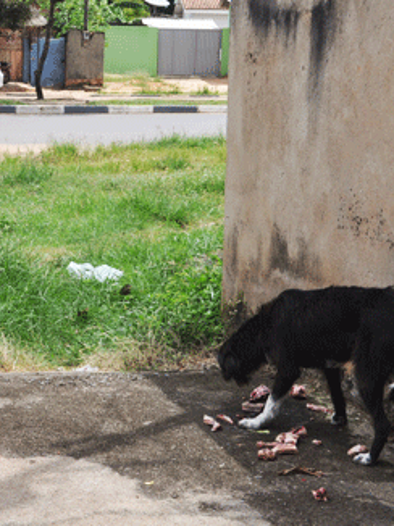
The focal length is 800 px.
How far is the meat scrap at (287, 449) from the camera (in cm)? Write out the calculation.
Opposite edges: (272, 448), (297, 448)
Real span ≈ 10.3 cm
Span in pixels = 297 - 272 = 25 px
Depth = focal length * real span / span in pixels = 800 * 10.3 / 25 = 329.6 cm
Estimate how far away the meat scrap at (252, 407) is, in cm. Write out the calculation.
Opposite edges: (241, 405), (263, 408)
Real span ≈ 10.6 cm
Span in pixels = sqrt((263 - 241)^2 + (408 - 405)^2) = 22 px
Depth = focal length * real span / span in pixels = 800 * 10.6 / 22 = 385.5 cm
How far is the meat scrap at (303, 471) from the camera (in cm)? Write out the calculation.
Opposite edges: (279, 471), (323, 473)
Real span ≈ 17.4 cm
Span in pixels = sqrt((323 - 279)^2 + (473 - 471)^2) = 44 px
Depth = focal length * real span / span in pixels = 800 * 17.4 / 44 = 316.4 cm
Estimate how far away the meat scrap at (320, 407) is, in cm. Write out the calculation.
Opposite edges: (305, 405), (332, 411)
Real span ≈ 13.0 cm
Span in pixels = sqrt((332 - 305)^2 + (411 - 405)^2) = 28 px
Depth = focal length * real span / span in pixels = 800 * 13.0 / 28 = 371.4 cm
